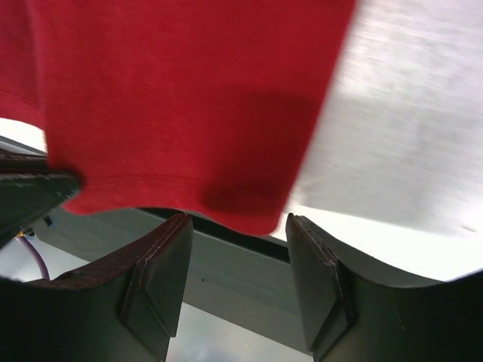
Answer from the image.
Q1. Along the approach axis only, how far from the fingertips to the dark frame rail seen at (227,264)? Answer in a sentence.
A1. Along the tool axis, the dark frame rail seen at (227,264) sits beyond the tool tip by 1.7cm.

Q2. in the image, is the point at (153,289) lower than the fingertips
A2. Yes.

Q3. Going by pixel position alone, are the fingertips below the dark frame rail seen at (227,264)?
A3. No.

